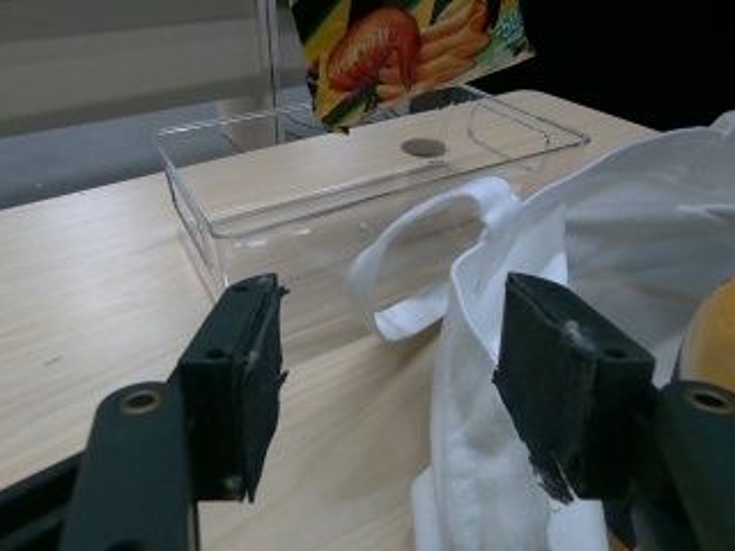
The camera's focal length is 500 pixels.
Find the depth of the surface at (x=329, y=281). Give it in millimeters. 285mm
please estimate depth for the surface at (x=60, y=499)
Give it in millimeters. 62mm
Measure the straight-line distance from the surface at (x=628, y=471) to the surface at (x=8, y=260). Give it in millimeters. 391mm
